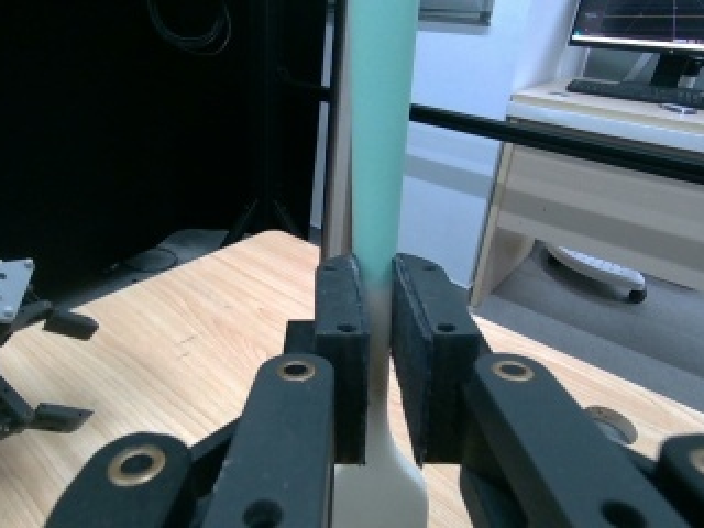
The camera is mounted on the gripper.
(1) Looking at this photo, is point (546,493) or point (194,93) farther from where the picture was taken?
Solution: point (194,93)
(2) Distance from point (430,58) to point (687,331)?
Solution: 1.27 m
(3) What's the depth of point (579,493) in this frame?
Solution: 0.05 m
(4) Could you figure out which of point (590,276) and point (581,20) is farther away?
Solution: point (590,276)
